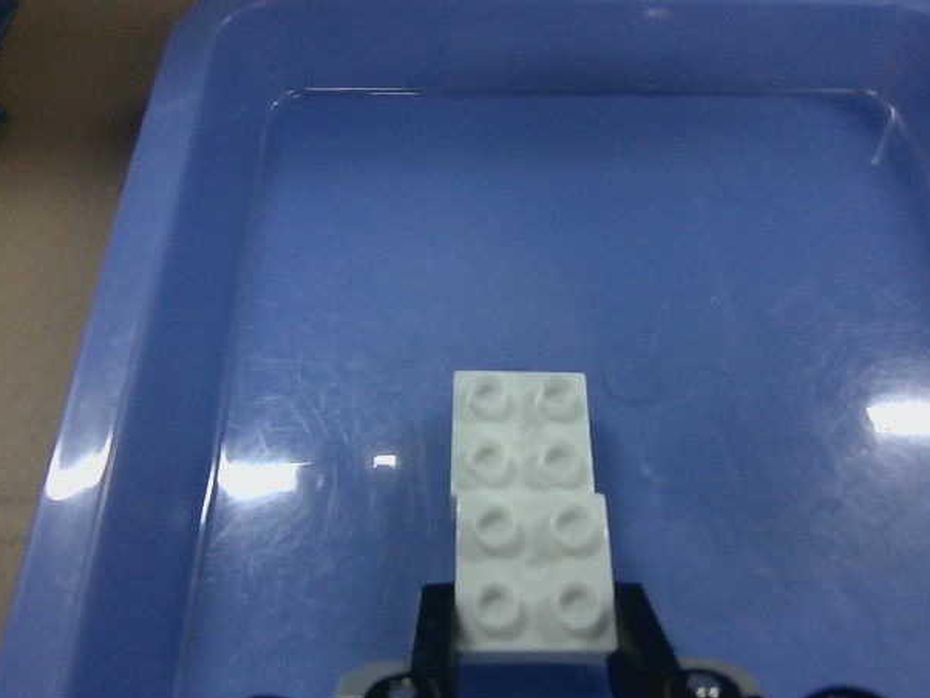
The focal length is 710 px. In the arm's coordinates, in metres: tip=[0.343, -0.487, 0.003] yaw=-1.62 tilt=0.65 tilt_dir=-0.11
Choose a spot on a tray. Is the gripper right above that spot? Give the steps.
Tray: at (697, 204)
Where the gripper would land: (533, 634)
Gap right in the image ≈ 0.059 m
Gap up in the image ≈ 0.129 m
Image right, in the arm's axes = (cos(yaw), sin(yaw)) = (cos(-1.62), sin(-1.62)) = (-0.049, -0.999)
Image up, in the arm's axes = (-sin(yaw), cos(yaw)) = (0.999, -0.049)
Move = gap right * image right + gap up * image up = 0.059 * (-0.049, -0.999) + 0.129 * (0.999, -0.049) = (0.126, -0.065) m
New position = tip + move = (0.343, -0.487) + (0.126, -0.065) = (0.469, -0.552) m
Distance to move = sqrt(0.126^2 + (-0.065)^2) = 0.142 m
Lined up (within 0.02 m)? 0.142 >= 0.02, so no
